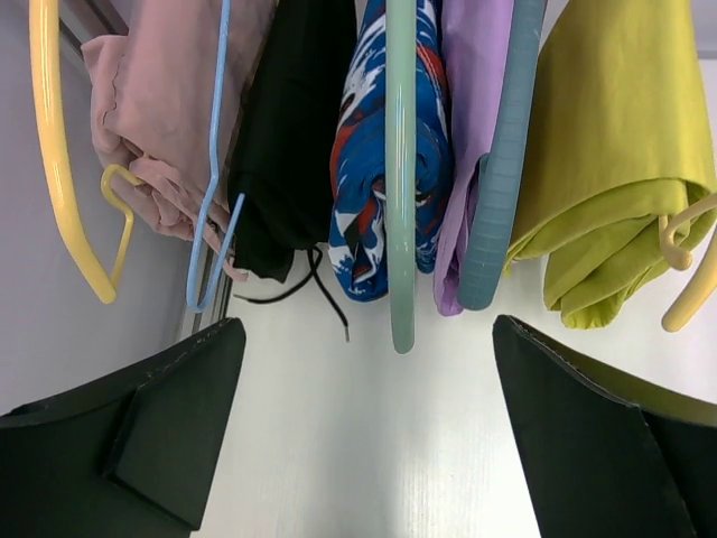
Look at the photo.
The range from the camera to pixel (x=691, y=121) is 9.8 inches.
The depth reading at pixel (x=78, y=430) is 2.6 inches.
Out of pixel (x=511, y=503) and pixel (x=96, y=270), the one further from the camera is pixel (x=511, y=503).
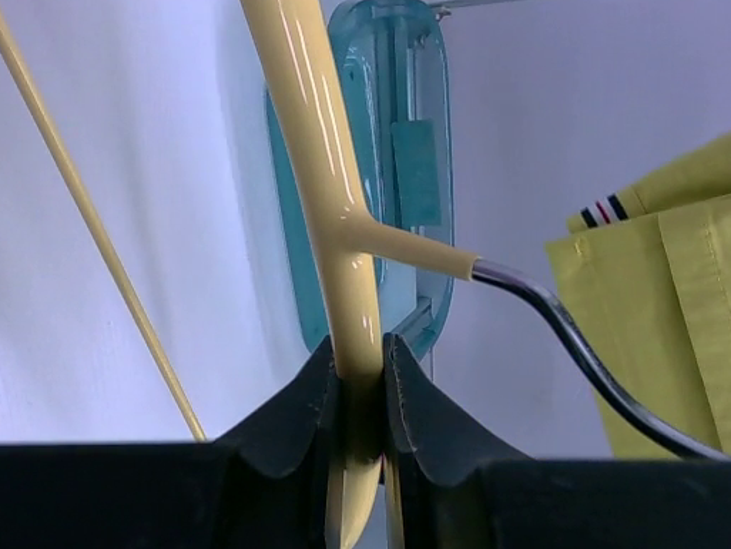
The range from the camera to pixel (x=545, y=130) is 28.3 inches.
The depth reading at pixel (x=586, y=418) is 32.6 inches.
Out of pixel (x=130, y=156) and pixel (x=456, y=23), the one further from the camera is pixel (x=456, y=23).
